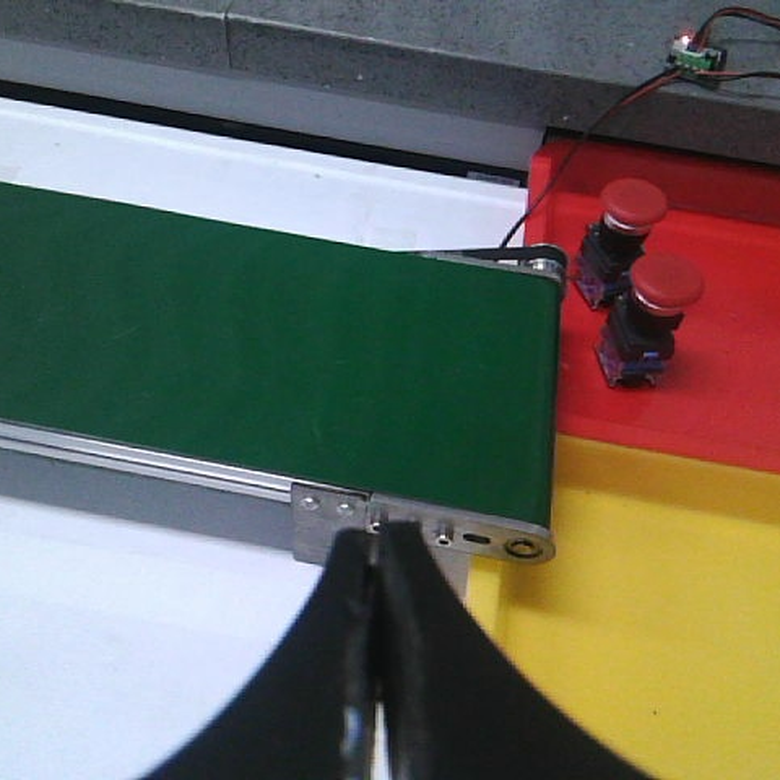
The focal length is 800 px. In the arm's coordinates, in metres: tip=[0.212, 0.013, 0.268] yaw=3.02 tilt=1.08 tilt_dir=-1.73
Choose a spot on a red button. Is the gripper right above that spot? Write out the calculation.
Red button: pixel (632, 202)
Going straight down, the gripper lands: below the picture
Error right in the picture ≈ 0.156 m
Error up in the picture ≈ 0.321 m
Picture right, in the arm's axes = (cos(yaw), sin(yaw)) = (cos(3.02), sin(3.02)) = (-0.993, 0.121)
Picture up, in the arm's axes = (-sin(yaw), cos(yaw)) = (-0.121, -0.993)
Move = error right × picture right + error up × picture up = 0.156 × (-0.993, 0.121) + 0.321 × (-0.121, -0.993) = (-0.194, -0.300) m
New position = tip + move = (0.212, 0.013) + (-0.194, -0.300) = (0.018, -0.287) m
Distance to move = √((-0.194)² + (-0.300)²) = 0.357 m
Lined up (within 0.02 m)? 0.357 ≥ 0.02, so no
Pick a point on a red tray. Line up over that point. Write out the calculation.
Red tray: pixel (777, 382)
Going straight down, the gripper lands: below the picture
Error right in the picture ≈ 0.253 m
Error up in the picture ≈ 0.259 m
Picture right, in the arm's axes = (cos(yaw), sin(yaw)) = (cos(3.02), sin(3.02)) = (-0.993, 0.121)
Picture up, in the arm's axes = (-sin(yaw), cos(yaw)) = (-0.121, -0.993)
Move = error right × picture right + error up × picture up = 0.253 × (-0.993, 0.121) + 0.259 × (-0.121, -0.993) = (-0.283, -0.227) m
New position = tip + move = (0.212, 0.013) + (-0.283, -0.227) = (-0.071, -0.214) m
Distance to move = √((-0.283)² + (-0.227)²) = 0.363 m
Lined up already (within 0.02 m)? 0.363 ≥ 0.02, so no
